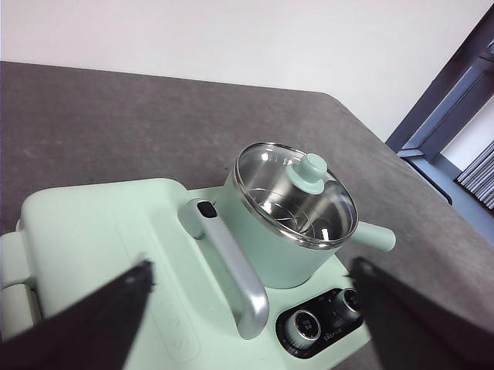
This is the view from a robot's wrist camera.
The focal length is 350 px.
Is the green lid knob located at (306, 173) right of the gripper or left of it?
right
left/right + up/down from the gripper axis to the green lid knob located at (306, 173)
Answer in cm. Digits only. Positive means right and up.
5.6, -4.8
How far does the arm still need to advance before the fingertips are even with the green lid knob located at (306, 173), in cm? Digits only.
25.0
